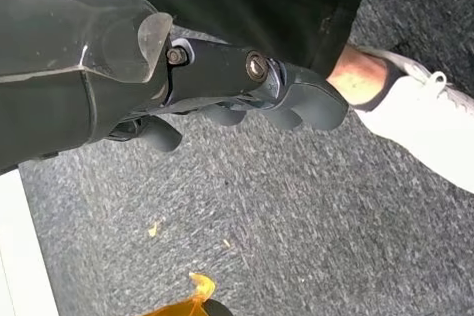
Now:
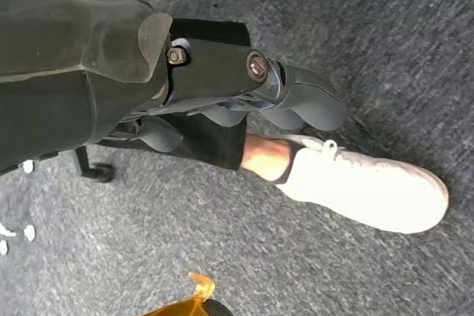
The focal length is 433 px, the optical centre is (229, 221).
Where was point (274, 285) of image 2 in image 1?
[315, 213]
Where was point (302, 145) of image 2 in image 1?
[403, 71]
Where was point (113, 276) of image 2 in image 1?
[141, 159]
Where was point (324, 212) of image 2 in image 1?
[395, 150]
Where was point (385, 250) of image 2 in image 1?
[454, 210]
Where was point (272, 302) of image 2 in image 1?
[309, 230]
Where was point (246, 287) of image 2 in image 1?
[284, 208]
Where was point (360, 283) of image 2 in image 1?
[413, 237]
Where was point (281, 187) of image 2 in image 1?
[360, 113]
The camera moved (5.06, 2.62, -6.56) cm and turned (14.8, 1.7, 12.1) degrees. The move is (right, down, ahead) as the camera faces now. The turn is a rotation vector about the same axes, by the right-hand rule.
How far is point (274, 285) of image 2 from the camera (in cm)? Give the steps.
Match in image 1: (315, 213)
Lens distortion: small
Without the rotation = (315, 213) rotated by (-14.8, -1.7, -12.1) degrees = (312, 309)
Shift in x = 312 − 274 = 38 px
Pixels from centre = 312 − 229 = 83 px
Depth = (focal length × move right − pixels from centre × move ahead) ÷ shift = (433 × 5.06 − 83 × (-6.56)) ÷ 38 = (2190.98 − (-544.48)) ÷ 38 = 2735.46 ÷ 38 = 72.0 cm
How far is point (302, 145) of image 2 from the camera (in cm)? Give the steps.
Match in image 1: (403, 71)
Lens distortion: small
Without the rotation = (403, 71) rotated by (-14.8, -1.7, -12.1) degrees = (357, 160)
Shift in x = 357 − 302 = 55 px
Pixels from centre = 357 − 229 = 128 px
Depth = (focal length × move right − pixels from centre × move ahead) ÷ shift = (433 × 5.06 − 128 × (-6.56)) ÷ 55 = (2190.98 − (-839.68)) ÷ 55 = 3030.66 ÷ 55 = 55.1 cm
